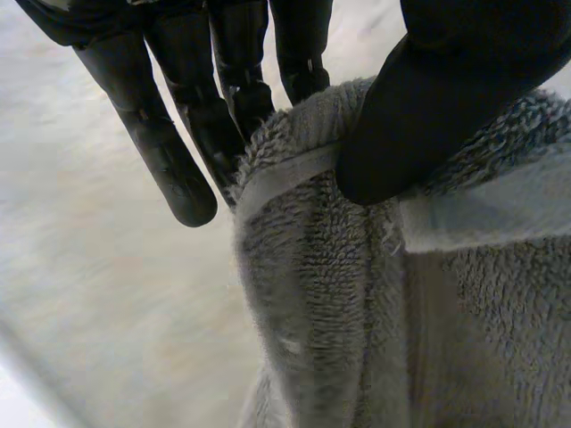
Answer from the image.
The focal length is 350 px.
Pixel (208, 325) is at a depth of 57.2cm.
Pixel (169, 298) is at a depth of 58.3cm.
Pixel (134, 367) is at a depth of 56.2cm.
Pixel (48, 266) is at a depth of 60.3cm.
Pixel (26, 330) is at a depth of 58.2cm.
